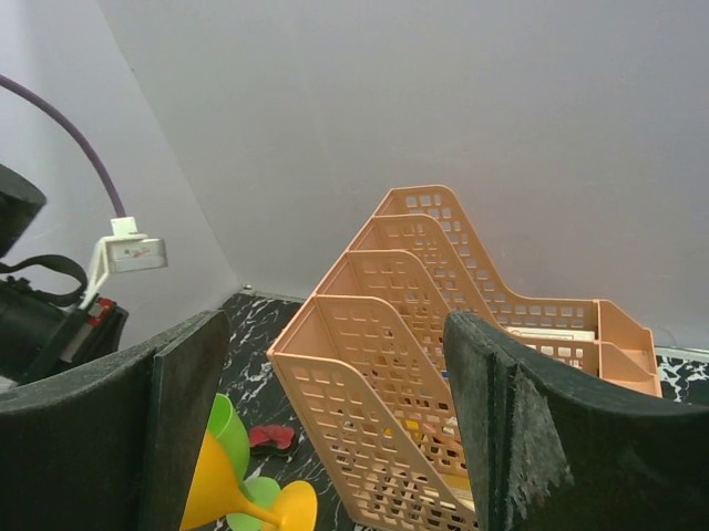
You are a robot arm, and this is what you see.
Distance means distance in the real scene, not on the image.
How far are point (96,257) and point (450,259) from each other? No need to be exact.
The actual distance between point (96,257) and point (450,259) is close to 371 mm.
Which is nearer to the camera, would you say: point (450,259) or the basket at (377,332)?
Comparing point (450,259) with the basket at (377,332), the nearer to the camera is the basket at (377,332).
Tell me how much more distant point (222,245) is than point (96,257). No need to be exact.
The front-to-back separation from point (96,257) back to point (222,245) is 700 mm.
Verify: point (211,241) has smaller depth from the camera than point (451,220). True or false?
False.
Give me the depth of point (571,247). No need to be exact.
The distance from the camera to point (571,247) is 599 mm.
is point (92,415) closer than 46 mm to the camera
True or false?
False.
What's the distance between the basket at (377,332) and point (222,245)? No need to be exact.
The actual distance between the basket at (377,332) and point (222,245) is close to 695 mm.
